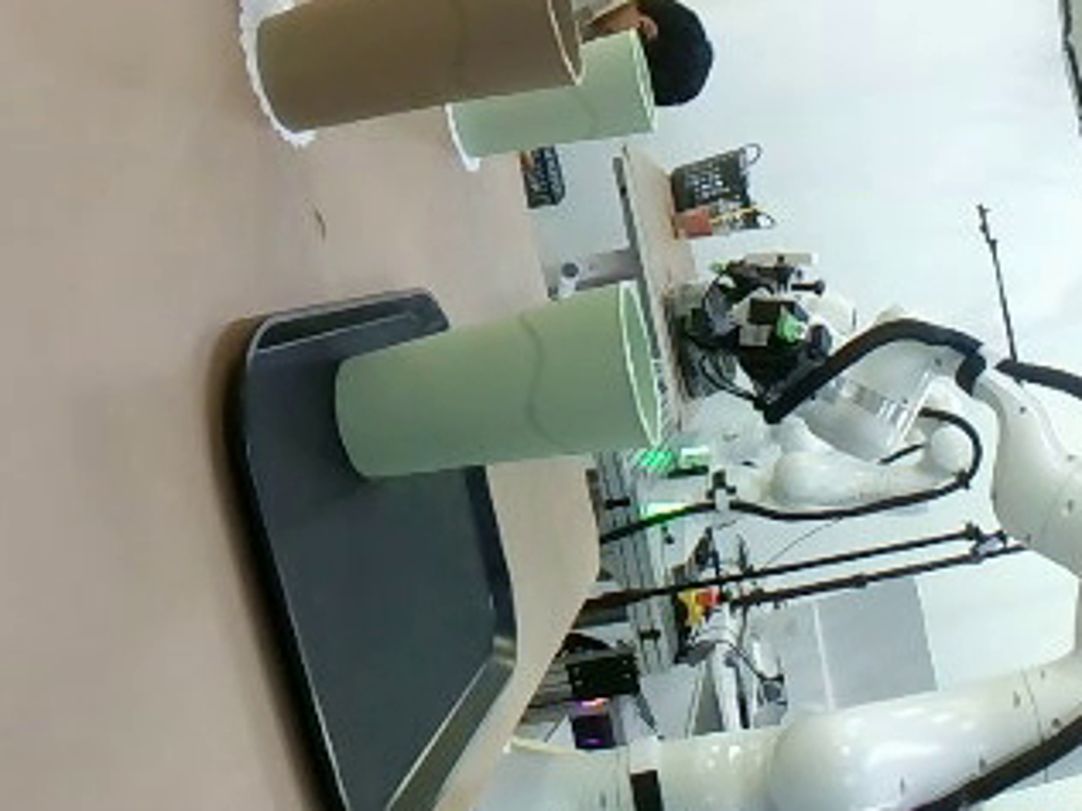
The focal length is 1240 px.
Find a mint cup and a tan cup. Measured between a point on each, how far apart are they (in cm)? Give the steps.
Mint cup: pixel (556, 381), depth: about 60.0 cm
Tan cup: pixel (463, 25), depth: about 57.7 cm
Offset in the image plane: about 17.9 cm
Depth offset = 60.0 - 57.7 = 2.3 cm
Distance = sqrt(offset in the image plane^2 + depth offset^2) = sqrt(17.9^2 + 2.3^2) = 18.0 cm
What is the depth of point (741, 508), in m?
2.556
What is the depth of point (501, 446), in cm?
62.1
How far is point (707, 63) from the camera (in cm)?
253.5
